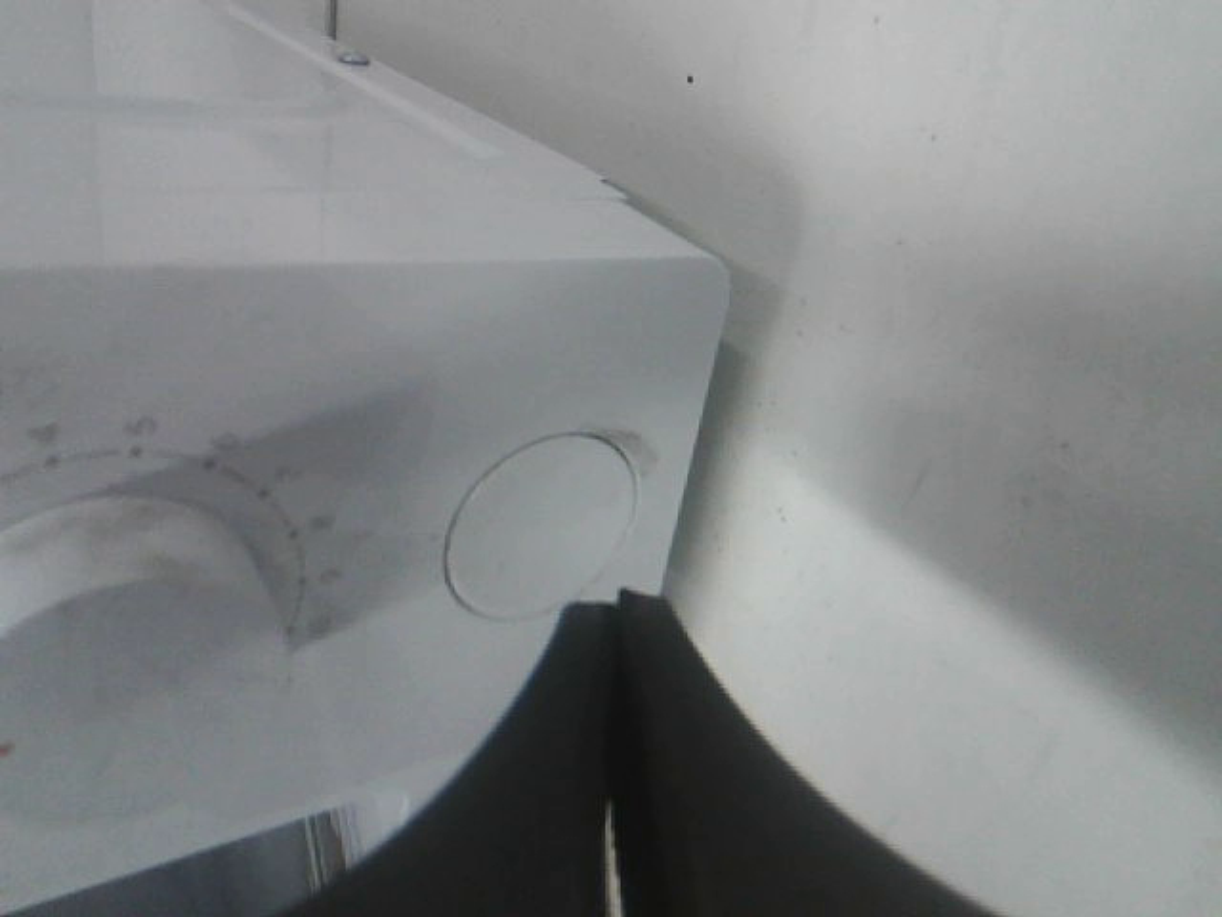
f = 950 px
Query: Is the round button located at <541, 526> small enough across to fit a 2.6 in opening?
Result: yes
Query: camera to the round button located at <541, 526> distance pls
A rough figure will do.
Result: Approximately 15 cm.
